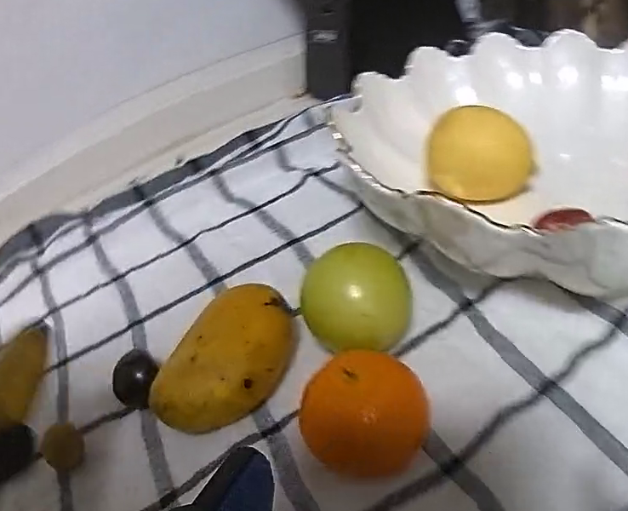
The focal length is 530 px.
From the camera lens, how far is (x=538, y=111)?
35.8 cm

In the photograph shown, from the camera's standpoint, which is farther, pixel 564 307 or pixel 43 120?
pixel 43 120

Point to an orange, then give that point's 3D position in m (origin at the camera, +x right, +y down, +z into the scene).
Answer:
[363,413], at (0.015, 0.052, 0.168)

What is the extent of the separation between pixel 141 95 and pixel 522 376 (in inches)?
17.94

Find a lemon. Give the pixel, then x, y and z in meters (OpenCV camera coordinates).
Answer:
(480, 153), at (0.087, -0.055, 0.267)

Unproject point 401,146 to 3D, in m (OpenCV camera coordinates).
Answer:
(0.054, -0.070, 0.331)

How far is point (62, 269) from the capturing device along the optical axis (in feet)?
1.24

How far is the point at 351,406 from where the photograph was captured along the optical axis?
170mm

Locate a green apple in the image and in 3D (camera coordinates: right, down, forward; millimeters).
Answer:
(356, 298), at (17, 17, 210)

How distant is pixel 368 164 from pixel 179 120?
0.980 feet

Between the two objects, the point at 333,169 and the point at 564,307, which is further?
the point at 333,169

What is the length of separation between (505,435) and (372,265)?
86 millimetres

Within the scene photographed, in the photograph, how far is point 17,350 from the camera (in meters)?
0.17

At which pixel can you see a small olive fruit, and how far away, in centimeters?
[63, 445], 21.7 centimeters

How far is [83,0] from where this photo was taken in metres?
0.43

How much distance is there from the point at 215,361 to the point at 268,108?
1.271 ft

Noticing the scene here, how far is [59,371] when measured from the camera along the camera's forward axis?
0.934 ft

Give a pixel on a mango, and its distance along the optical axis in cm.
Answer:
[227,358], 21.0 cm

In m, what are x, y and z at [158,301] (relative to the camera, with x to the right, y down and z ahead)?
(-0.096, 0.025, 0.311)

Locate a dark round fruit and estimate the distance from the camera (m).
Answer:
[135, 379], 0.236 m

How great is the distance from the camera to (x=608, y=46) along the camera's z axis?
17.95 inches

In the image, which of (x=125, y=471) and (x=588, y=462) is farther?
(x=125, y=471)

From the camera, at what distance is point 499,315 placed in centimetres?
22.9
